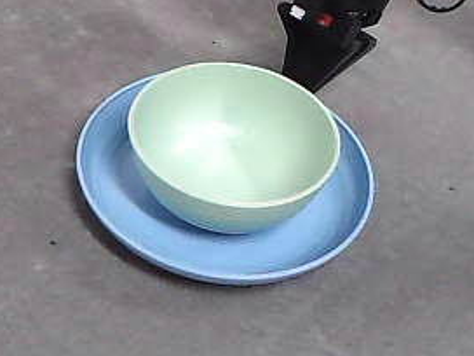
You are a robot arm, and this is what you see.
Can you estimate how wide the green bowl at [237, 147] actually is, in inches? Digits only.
5.3
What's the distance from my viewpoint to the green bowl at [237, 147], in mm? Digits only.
563
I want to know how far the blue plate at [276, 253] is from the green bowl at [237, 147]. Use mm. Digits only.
92
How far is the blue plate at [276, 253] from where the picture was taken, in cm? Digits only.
50.4
